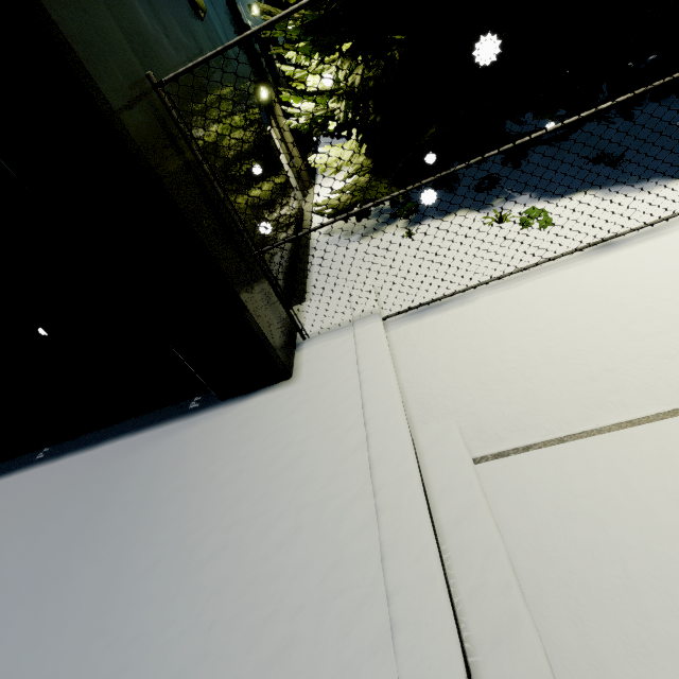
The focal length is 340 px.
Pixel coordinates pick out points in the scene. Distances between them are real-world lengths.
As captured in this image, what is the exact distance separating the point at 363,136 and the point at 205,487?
22.5ft

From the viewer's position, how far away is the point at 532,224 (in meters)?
4.52

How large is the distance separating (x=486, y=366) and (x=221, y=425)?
2.85 metres

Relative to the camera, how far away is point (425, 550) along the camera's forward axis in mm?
2105

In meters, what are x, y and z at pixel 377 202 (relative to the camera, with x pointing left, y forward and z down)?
(-0.38, 3.44, -1.39)

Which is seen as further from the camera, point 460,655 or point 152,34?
point 152,34

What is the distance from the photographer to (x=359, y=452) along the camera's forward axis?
285 centimetres

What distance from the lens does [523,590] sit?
80.0 inches

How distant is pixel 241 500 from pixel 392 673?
65.3 inches

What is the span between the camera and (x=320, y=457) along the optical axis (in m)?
2.95

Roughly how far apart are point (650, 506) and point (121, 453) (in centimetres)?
497

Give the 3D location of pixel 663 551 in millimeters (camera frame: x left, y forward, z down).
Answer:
(-1835, 1922, 1198)

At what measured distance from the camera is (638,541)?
6.53ft

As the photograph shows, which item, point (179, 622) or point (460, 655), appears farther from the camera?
point (179, 622)

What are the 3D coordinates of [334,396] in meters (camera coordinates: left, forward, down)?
(0.05, 3.46, 0.58)

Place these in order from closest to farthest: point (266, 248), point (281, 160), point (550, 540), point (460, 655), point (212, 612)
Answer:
point (460, 655), point (550, 540), point (212, 612), point (266, 248), point (281, 160)

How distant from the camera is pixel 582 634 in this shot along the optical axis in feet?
5.94

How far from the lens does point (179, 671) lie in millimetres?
2145

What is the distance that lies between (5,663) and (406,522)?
332cm

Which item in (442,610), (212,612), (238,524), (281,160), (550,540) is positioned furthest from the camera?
(281,160)

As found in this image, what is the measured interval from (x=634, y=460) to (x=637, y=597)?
83cm

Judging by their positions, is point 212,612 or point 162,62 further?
point 162,62

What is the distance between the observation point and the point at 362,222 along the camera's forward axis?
23.9 feet
